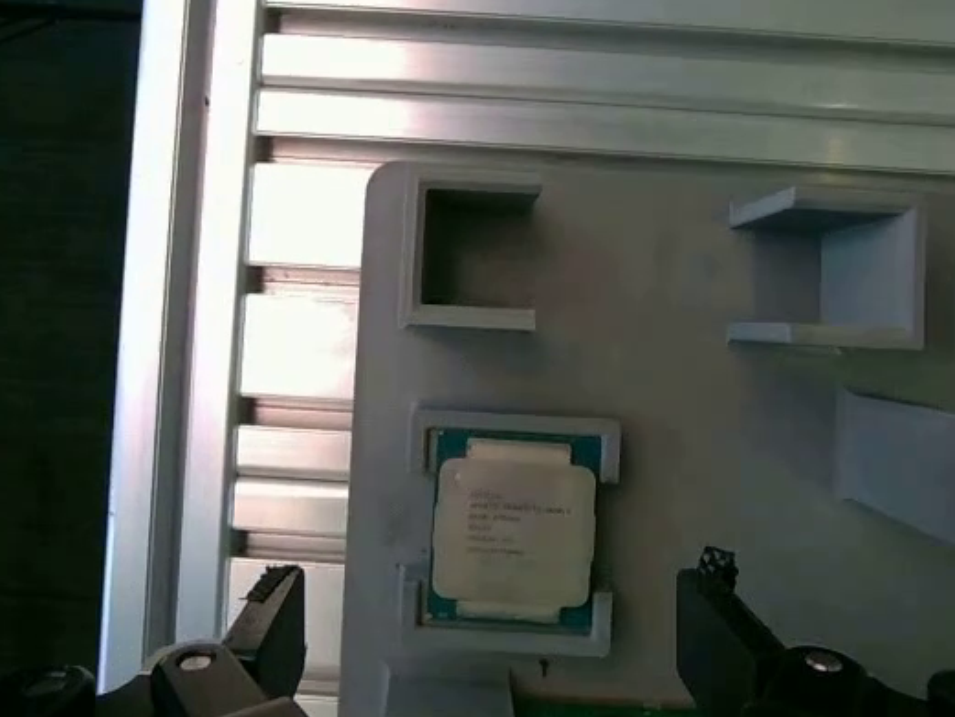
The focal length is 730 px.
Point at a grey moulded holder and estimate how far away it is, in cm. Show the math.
Position in the image: (836, 250)
Opposite edges: (754, 265), (925, 270)
Span in pixels = sqrt((925 - 754)**2 + (270 - 265)**2) = 171 px
Real span ~ 4.7 cm
Depth = focal length * real span / span in pixels = 730 * 4.7 / 171 = 20.1 cm
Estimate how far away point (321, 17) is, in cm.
22.5
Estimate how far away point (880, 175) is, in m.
0.220
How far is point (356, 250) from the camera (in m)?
0.221
